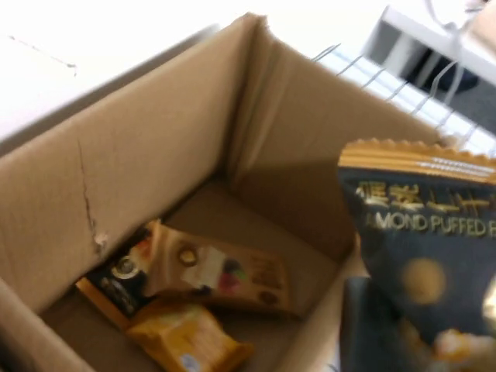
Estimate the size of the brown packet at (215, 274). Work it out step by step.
Actual span ≈ 12.7 cm
Opposite edges: (155, 259), (289, 294)
Span in pixels = √((289 − 155)² + (294 − 259)²) = 138 px
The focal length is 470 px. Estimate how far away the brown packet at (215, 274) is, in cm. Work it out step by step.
Distance = focal length × actual span ÷ span in pixels = 470 × 12.7 ÷ 138 = 43.3 cm
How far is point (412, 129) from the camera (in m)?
0.360
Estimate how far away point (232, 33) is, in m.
0.372
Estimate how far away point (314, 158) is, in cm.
43.0
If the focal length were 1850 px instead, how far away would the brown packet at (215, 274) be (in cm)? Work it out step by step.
Distance = focal length × actual span ÷ span in pixels = 1850 × 12.7 ÷ 138 = 170.3 cm
